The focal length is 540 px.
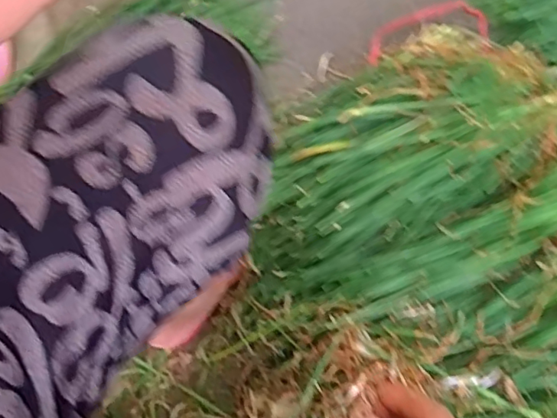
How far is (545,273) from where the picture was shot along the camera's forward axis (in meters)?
0.562

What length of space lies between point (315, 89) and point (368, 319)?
1.133ft

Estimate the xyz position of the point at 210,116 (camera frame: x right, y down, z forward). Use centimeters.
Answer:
(-3.7, -5.1, 29.8)

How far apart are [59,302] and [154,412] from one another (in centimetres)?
37.5

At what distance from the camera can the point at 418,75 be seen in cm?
66.7

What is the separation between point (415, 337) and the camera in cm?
56.6

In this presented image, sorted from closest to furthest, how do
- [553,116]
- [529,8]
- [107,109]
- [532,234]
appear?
[107,109]
[532,234]
[553,116]
[529,8]

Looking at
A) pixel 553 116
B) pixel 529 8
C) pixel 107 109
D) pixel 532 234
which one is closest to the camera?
pixel 107 109

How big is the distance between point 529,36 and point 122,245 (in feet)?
2.273

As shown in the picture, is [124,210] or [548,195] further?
[548,195]

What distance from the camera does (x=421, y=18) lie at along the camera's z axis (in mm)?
781

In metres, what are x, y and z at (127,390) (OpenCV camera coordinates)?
(-0.173, 0.210, 0.643)

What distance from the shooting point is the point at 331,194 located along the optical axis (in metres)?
0.609

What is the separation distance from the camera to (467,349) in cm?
56.4

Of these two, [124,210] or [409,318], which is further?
[409,318]

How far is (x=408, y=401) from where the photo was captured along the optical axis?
0.302 meters

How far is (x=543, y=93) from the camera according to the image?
0.628 metres

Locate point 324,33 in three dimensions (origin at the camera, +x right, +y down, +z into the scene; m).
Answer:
(0.075, -0.275, 0.834)

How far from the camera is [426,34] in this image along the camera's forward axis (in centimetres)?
71.8

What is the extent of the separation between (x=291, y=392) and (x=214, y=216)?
357mm

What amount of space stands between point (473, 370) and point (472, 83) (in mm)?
341

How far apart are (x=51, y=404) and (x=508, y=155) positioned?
0.513 meters

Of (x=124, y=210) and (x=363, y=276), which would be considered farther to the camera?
(x=363, y=276)
